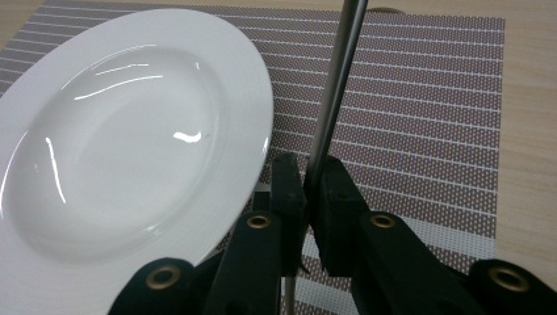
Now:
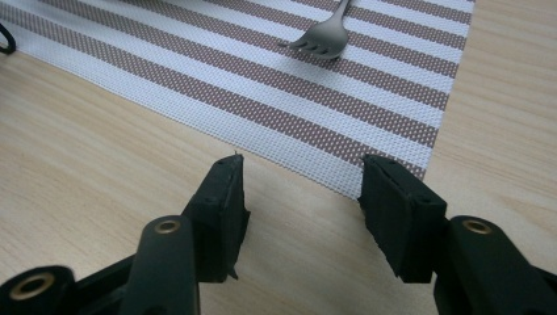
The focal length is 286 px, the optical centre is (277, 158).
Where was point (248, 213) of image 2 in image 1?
moved
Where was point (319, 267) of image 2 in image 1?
out of view
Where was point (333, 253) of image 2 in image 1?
out of view
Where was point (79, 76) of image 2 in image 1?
out of view
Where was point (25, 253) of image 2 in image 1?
out of view
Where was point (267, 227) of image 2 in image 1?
out of view
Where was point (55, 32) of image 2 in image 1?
out of view
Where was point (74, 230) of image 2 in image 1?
out of view
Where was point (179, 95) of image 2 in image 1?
out of view
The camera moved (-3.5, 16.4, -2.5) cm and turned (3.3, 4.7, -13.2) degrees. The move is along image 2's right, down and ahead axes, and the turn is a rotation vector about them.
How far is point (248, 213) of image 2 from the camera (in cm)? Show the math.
Same point in image 1: it moved, so can't triangulate
Depth by eye ~ 11.1 cm
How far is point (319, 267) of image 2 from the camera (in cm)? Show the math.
Same point in image 1: out of view, so can't triangulate
Depth by eye ~ 10.2 cm
